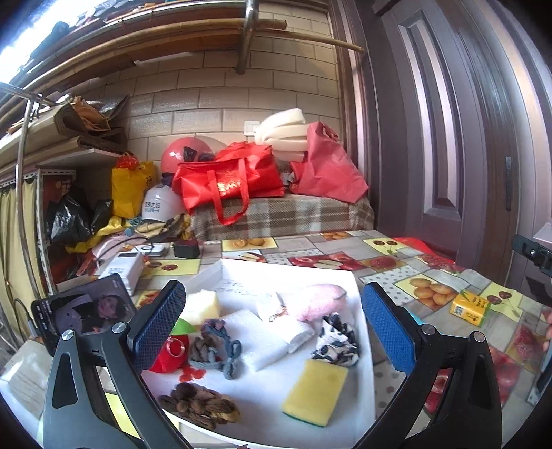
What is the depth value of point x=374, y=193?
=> 34.7 in.
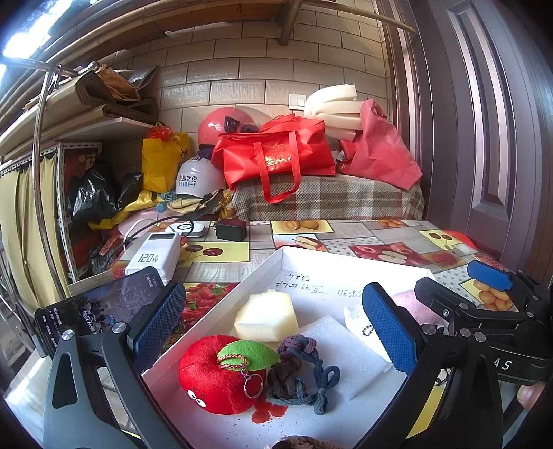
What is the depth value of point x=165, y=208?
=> 27.7 in.
